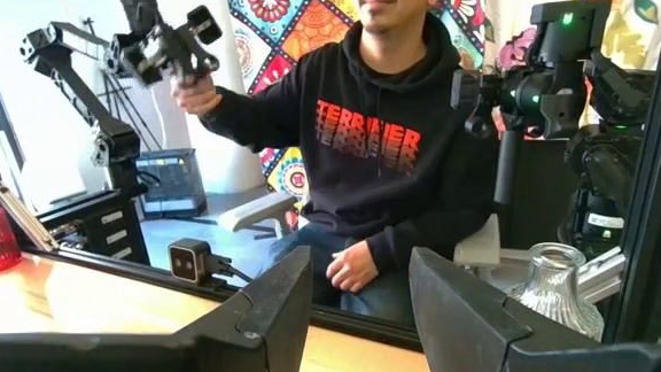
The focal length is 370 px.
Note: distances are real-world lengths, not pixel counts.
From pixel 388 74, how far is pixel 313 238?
1.071 feet

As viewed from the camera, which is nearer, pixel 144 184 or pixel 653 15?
pixel 144 184

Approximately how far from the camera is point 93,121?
0.762 m

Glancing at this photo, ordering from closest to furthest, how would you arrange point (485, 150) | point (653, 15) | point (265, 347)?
point (265, 347)
point (485, 150)
point (653, 15)

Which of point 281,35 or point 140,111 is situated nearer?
point 281,35

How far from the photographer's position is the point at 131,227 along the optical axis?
0.831 metres

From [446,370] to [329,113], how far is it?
22.99 inches

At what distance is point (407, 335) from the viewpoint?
35.3 centimetres

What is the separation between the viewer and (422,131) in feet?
1.944

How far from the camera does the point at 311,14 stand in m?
1.740

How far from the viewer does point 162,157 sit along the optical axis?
3.024 metres

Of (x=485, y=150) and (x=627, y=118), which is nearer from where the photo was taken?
(x=627, y=118)

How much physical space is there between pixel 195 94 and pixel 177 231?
7.784 feet

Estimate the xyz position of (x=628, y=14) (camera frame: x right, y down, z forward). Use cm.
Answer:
(111.4, -64.2, 139.7)

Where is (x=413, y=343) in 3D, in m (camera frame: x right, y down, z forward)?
(0.078, 0.148, 0.344)

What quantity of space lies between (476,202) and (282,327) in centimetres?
58.9

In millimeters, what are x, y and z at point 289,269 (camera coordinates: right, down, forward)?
(-9, 19, 85)

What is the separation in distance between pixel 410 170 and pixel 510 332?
1.855ft

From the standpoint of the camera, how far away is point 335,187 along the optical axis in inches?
26.79

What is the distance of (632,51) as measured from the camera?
1422 mm

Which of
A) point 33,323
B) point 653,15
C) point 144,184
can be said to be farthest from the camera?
point 653,15

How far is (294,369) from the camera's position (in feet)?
0.255

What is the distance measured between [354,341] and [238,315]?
0.325m
